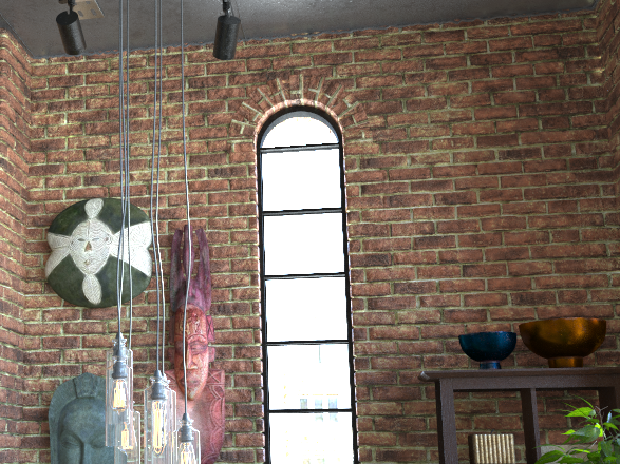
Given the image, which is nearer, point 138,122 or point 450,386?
point 450,386

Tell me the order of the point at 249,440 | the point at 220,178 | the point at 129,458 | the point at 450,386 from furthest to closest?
the point at 220,178
the point at 249,440
the point at 450,386
the point at 129,458

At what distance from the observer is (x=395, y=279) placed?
4255 mm

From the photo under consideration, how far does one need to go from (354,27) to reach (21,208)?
1.80 metres

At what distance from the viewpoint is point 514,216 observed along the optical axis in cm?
430

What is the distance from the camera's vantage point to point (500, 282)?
4.24 metres

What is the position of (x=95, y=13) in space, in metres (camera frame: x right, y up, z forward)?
(-0.97, 1.00, 4.16)

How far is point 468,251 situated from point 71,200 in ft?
6.10

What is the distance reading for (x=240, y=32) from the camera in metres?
4.47

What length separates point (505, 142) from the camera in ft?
14.4

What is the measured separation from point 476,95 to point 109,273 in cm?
186

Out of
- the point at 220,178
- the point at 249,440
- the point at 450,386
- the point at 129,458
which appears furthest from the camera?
the point at 220,178

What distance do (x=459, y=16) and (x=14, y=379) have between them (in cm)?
265

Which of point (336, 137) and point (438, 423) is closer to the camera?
point (438, 423)

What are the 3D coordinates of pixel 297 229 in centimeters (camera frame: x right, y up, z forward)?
(-6, 1, 445)

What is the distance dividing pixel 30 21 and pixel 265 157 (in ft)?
4.23

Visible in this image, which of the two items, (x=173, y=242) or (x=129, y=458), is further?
(x=173, y=242)

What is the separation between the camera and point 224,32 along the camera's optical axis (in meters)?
3.70

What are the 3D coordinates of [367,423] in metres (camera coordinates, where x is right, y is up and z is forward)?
(0.24, -0.83, 4.12)

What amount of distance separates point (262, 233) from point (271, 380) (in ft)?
2.25

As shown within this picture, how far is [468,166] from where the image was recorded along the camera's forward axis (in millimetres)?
4361

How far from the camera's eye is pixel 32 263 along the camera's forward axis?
170 inches

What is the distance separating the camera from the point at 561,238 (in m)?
4.27
